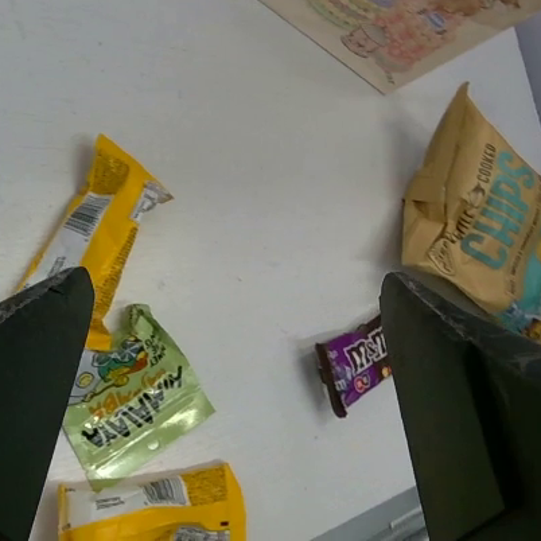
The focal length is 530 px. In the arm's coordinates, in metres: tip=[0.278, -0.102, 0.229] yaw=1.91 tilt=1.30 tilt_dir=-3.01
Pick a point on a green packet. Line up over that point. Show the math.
Green packet: pixel (137, 399)
Spot straight below the gripper: (34, 347)
Error right in the picture ≈ 0.067 m
Error up in the picture ≈ -0.027 m
Picture right, in the arm's axes = (cos(yaw), sin(yaw)) = (cos(1.91), sin(1.91)) = (-0.333, 0.943)
Picture up, in the arm's axes = (-sin(yaw), cos(yaw)) = (-0.943, -0.333)
Move = error right × picture right + error up × picture up = 0.067 × (-0.333, 0.943) + (-0.027) × (-0.943, -0.333) = (0.003, 0.072) m
New position = tip + move = (0.278, -0.102) + (0.003, 0.072) = (0.281, -0.030) m
Length of the move = √(0.003² + 0.072²) = 0.072 m
Lined up already (within 0.02 m)? 0.072 ≥ 0.02, so no
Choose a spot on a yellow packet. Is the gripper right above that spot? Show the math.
Yellow packet: pixel (198, 503)
Spot straight below the gripper: (34, 347)
Error right in the picture ≈ 0.103 m
Error up in the picture ≈ -0.088 m
Picture right, in the arm's axes = (cos(yaw), sin(yaw)) = (cos(1.91), sin(1.91)) = (-0.333, 0.943)
Picture up, in the arm's axes = (-sin(yaw), cos(yaw)) = (-0.943, -0.333)
Move = error right × picture right + error up × picture up = 0.103 × (-0.333, 0.943) + (-0.088) × (-0.943, -0.333) = (0.049, 0.126) m
New position = tip + move = (0.278, -0.102) + (0.049, 0.126) = (0.327, 0.024) m
Length of the move = √(0.049² + 0.126²) = 0.135 m
Lined up (within 0.02 m)? 0.135 ≥ 0.02, so no
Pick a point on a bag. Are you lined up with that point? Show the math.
Bag: pixel (487, 228)
Spot straight below the gripper: (34, 347)
Error right in the picture ≈ 0.375 m
Error up in the picture ≈ 0.132 m
Picture right, in the arm's axes = (cos(yaw), sin(yaw)) = (cos(1.91), sin(1.91)) = (-0.333, 0.943)
Picture up, in the arm's axes = (-sin(yaw), cos(yaw)) = (-0.943, -0.333)
Move = error right × picture right + error up × picture up = 0.375 × (-0.333, 0.943) + 0.132 × (-0.943, -0.333) = (-0.249, 0.310) m
New position = tip + move = (0.278, -0.102) + (-0.249, 0.310) = (0.029, 0.208) m
Length of the move = √((-0.249)² + 0.310²) = 0.398 m
Lined up (within 0.02 m)? 0.398 ≥ 0.02, so no
